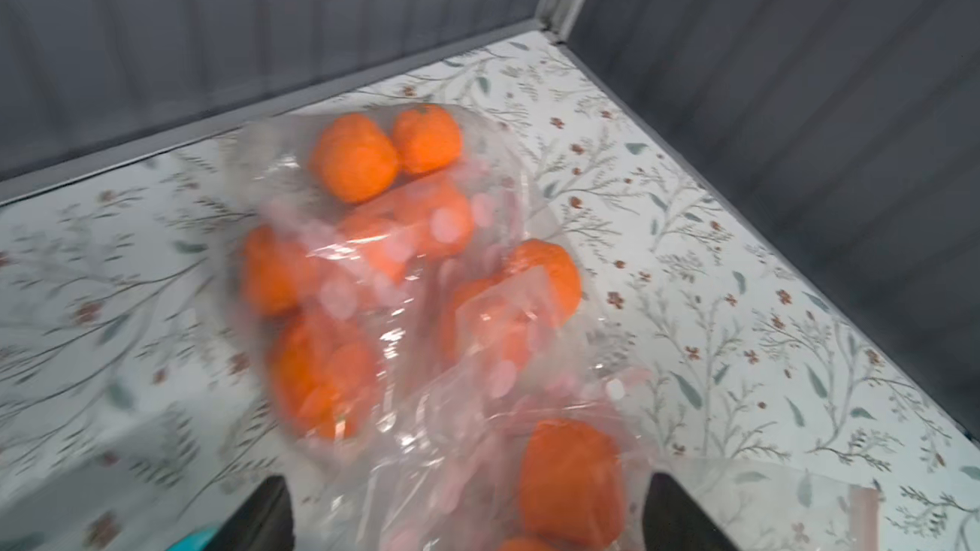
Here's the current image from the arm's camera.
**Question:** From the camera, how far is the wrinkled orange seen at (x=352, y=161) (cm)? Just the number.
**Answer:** 39.3

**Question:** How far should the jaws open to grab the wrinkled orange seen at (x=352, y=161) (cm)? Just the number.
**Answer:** 6.1

